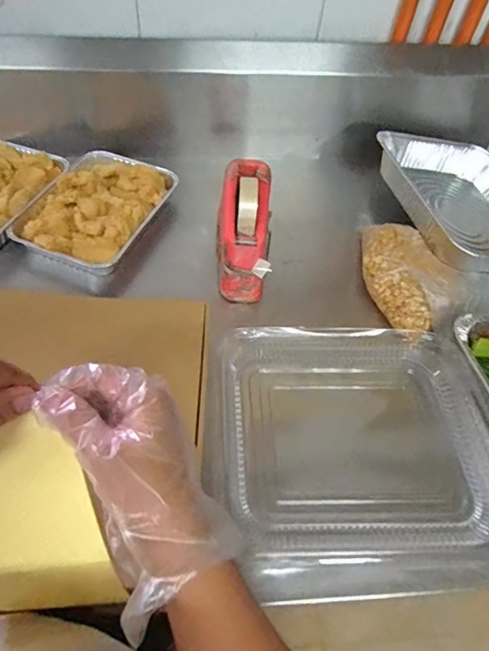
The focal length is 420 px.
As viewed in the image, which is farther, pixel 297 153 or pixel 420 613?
pixel 420 613

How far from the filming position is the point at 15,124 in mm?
743

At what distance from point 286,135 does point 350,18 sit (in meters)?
0.205

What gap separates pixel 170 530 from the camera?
236 mm

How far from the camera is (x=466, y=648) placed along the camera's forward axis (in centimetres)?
116.5

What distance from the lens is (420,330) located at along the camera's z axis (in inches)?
22.96

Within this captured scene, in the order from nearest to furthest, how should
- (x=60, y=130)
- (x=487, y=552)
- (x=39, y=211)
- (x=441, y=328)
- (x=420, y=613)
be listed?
(x=487, y=552) < (x=441, y=328) < (x=39, y=211) < (x=60, y=130) < (x=420, y=613)

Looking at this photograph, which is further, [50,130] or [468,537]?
[50,130]

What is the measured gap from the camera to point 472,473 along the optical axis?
0.497 m

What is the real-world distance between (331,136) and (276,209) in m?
0.177

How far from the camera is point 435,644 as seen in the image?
115.9cm

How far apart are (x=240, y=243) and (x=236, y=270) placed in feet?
0.134

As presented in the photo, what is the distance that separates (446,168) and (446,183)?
29 millimetres

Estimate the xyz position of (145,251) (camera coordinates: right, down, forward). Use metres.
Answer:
(-0.165, -0.124, 0.675)

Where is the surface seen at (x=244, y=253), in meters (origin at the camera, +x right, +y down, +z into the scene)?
(-0.002, -0.098, 0.555)

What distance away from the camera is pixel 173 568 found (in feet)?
0.775

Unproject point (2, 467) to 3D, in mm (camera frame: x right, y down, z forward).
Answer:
(-156, 91, 265)

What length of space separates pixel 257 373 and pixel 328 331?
0.118 metres

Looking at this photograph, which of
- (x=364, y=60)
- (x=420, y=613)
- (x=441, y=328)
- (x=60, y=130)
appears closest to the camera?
(x=441, y=328)

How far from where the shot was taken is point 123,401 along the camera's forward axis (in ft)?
0.864

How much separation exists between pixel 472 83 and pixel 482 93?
0.091ft

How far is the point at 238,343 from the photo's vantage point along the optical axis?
0.548 m
